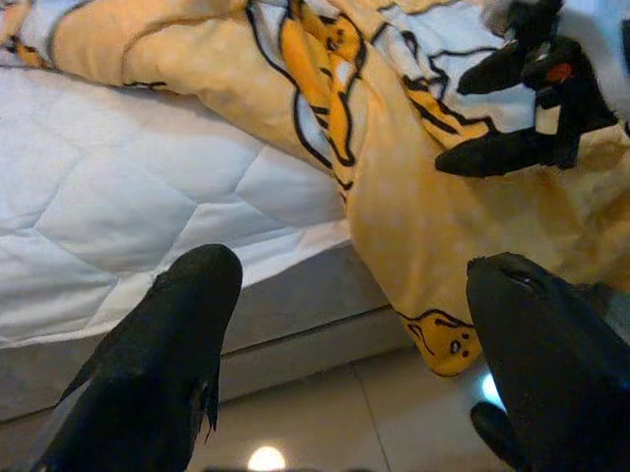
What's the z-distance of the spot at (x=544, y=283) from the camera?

77 mm

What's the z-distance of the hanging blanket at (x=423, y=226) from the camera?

360 mm

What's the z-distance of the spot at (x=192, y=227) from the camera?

380 mm

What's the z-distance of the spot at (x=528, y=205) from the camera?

372 mm

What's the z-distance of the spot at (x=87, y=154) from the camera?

381 mm

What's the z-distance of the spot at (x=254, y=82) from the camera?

349 mm

